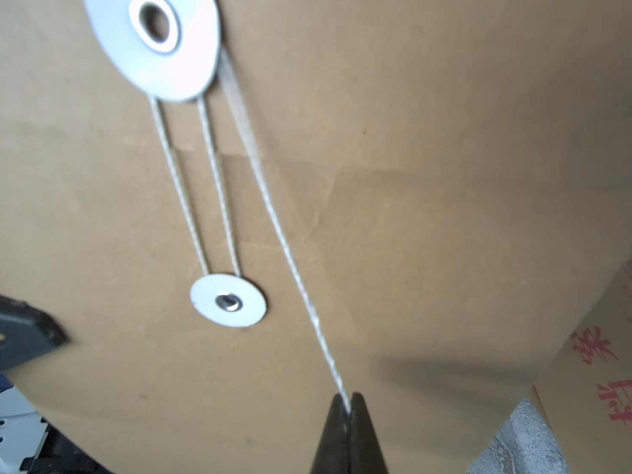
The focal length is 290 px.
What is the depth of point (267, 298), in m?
0.093
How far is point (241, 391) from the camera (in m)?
0.129
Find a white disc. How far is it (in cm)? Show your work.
Location: (228, 300)
Edge pixels: (190, 289), (265, 312)
Span in pixels = √((265 - 190)² + (312 - 289)²) = 78 px
Physical span ≈ 2.5 cm
Depth = focal length · physical span / span in pixels = 290 · 2.5 / 78 = 9.3 cm
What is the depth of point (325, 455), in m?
0.069
